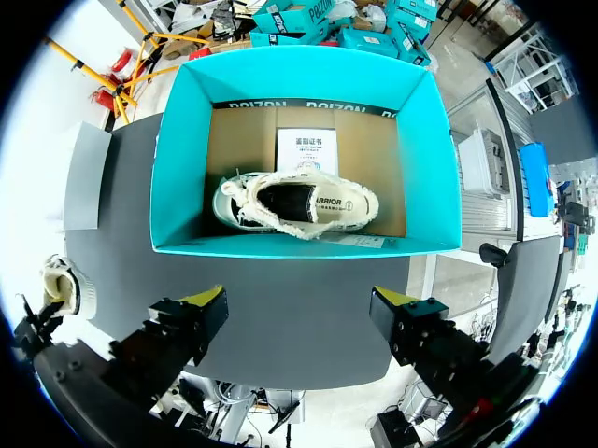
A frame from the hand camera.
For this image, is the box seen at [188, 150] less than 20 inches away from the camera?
Yes
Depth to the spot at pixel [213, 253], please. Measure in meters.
0.19
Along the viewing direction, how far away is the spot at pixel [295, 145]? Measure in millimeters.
347
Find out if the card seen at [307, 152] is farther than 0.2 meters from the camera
Yes
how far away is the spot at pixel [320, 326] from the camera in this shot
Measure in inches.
14
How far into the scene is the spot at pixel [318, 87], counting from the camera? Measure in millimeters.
285
